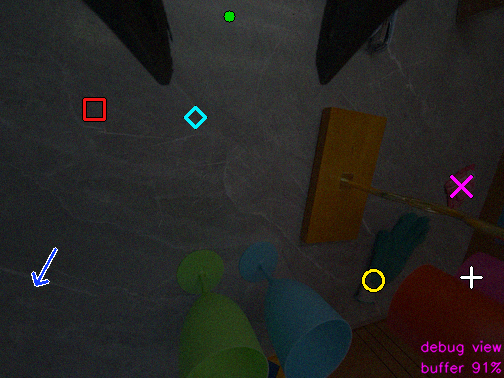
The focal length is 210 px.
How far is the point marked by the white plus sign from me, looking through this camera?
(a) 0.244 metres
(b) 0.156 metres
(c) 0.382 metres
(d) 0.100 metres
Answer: a
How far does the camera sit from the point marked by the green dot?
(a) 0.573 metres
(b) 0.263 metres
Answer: b
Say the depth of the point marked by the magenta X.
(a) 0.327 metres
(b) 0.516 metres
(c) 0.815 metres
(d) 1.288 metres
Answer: b
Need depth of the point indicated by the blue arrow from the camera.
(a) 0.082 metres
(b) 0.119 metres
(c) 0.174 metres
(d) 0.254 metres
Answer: d
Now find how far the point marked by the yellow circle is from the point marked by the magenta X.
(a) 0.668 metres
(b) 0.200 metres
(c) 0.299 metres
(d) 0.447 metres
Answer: c
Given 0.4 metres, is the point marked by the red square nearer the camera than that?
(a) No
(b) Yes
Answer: b
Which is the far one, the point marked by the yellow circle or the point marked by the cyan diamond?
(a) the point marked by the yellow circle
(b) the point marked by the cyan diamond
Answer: a
